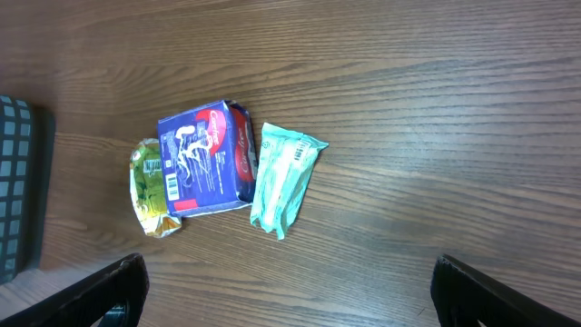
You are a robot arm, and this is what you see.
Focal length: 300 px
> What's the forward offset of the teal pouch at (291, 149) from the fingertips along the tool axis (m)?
approx. 0.250 metres
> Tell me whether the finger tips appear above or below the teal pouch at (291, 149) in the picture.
below
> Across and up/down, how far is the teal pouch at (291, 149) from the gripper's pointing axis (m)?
0.003 metres right / 0.059 metres down
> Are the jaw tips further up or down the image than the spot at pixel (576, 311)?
up
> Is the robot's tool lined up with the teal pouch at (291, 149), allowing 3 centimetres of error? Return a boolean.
false
